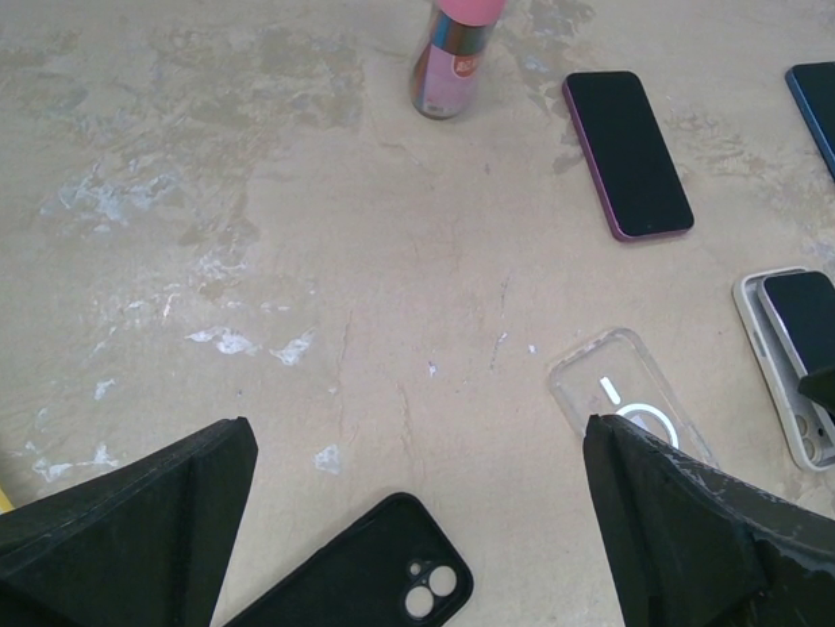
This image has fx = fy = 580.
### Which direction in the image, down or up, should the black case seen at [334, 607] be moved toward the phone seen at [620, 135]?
up

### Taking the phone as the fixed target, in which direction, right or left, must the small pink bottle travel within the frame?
right

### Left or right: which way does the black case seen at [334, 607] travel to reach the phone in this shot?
right

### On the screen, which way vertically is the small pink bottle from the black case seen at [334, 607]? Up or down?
up

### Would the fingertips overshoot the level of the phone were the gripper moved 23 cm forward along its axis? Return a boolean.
false

